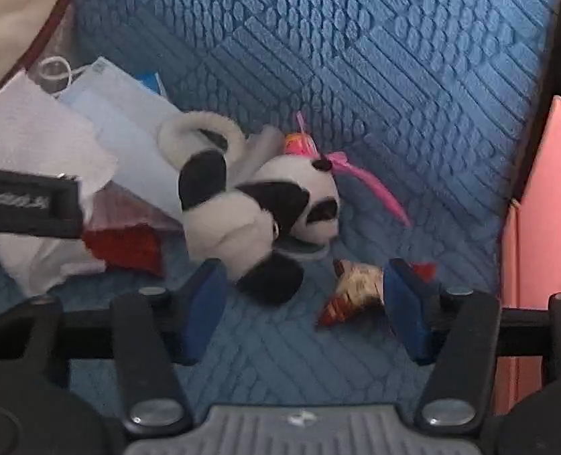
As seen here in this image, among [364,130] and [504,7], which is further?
[364,130]

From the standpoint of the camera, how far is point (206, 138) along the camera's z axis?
38.3 centimetres

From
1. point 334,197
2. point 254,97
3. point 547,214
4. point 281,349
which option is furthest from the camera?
point 254,97

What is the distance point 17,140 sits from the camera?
0.961 ft

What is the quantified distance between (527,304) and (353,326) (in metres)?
0.101

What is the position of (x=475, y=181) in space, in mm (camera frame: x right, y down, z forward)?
(134, -29, 323)

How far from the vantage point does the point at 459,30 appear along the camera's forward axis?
10.69 inches

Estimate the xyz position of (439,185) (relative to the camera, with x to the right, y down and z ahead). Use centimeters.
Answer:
(11.3, -2.9, 34.1)

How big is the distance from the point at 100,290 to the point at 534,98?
299mm

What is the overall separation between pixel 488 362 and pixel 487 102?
0.847ft

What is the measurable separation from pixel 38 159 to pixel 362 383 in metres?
0.242

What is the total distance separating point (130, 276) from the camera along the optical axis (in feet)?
1.021

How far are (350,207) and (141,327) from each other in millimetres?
276

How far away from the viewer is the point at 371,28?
29.6 cm

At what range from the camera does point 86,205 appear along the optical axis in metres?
0.302

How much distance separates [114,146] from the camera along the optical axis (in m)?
0.339

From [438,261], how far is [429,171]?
67 mm

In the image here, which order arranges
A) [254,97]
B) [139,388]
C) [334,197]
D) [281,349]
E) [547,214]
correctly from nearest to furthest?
[139,388] → [547,214] → [281,349] → [334,197] → [254,97]

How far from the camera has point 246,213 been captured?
28.9cm

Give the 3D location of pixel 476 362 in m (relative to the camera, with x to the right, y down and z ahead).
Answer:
(0.029, 0.022, 0.070)

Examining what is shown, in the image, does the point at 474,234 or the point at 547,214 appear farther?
the point at 474,234

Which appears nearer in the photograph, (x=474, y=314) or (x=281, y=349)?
(x=474, y=314)

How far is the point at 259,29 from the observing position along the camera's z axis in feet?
1.070
